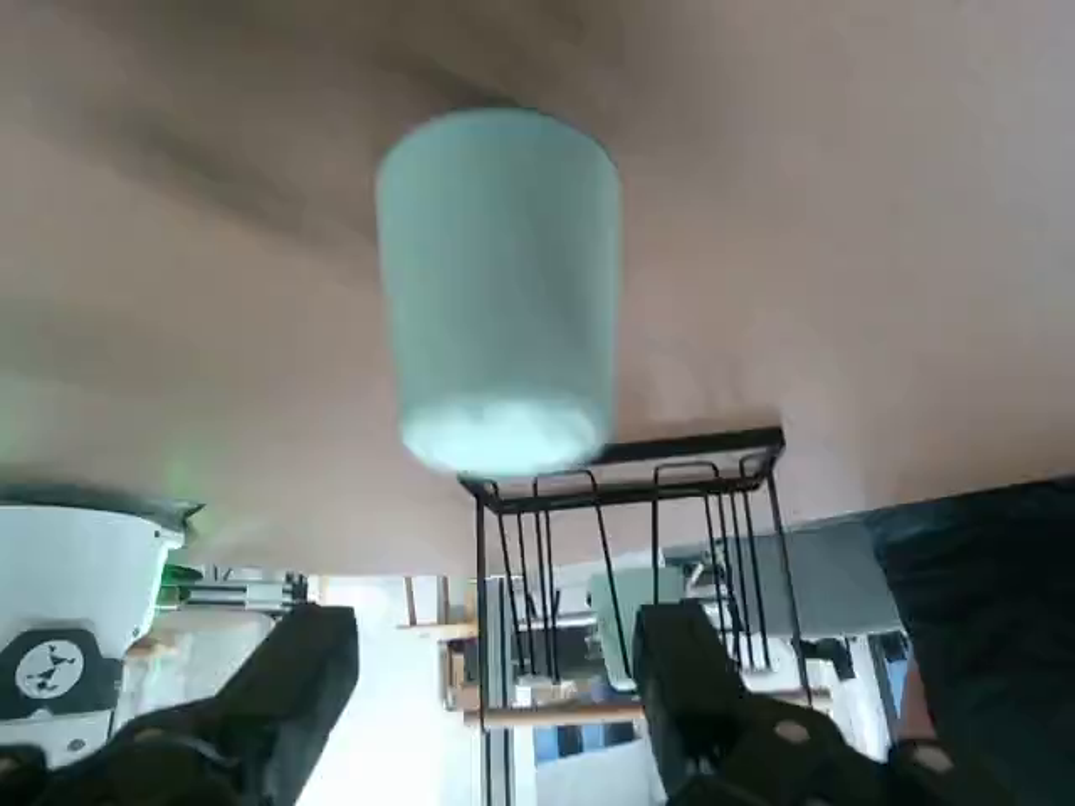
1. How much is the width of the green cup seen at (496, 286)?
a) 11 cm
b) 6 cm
b)
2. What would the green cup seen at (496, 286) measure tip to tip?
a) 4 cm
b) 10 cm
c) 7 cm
b)
